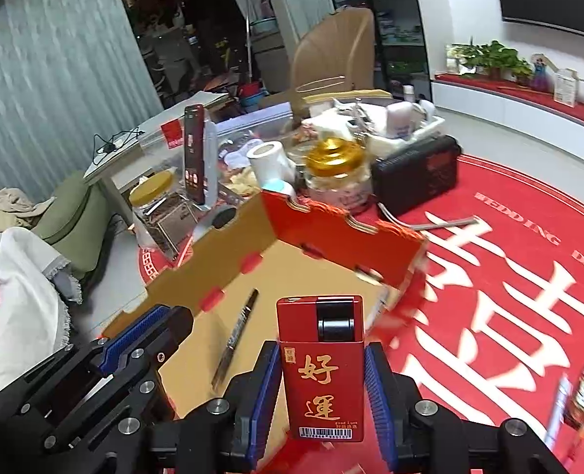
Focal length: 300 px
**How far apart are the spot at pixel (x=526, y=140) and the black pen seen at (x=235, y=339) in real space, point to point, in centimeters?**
178.2 centimeters.

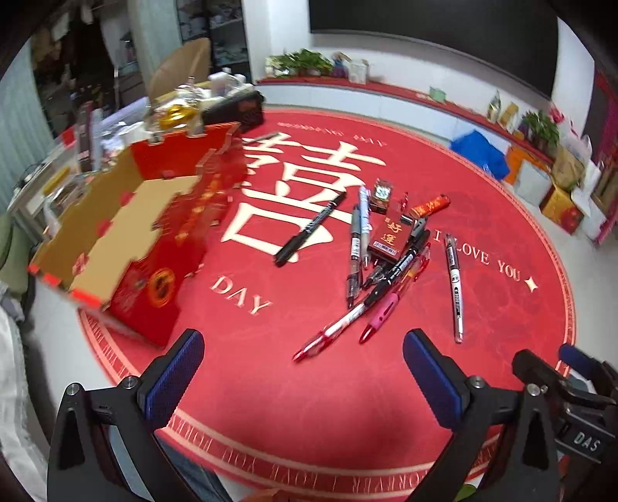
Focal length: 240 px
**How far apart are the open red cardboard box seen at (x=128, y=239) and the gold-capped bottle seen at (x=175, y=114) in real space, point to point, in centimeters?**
28.4 centimeters.

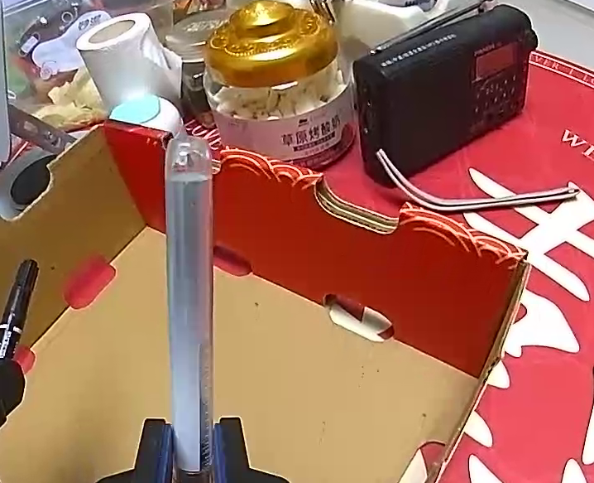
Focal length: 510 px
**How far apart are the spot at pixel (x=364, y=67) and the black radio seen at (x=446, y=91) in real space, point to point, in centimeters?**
6.2 centimeters.

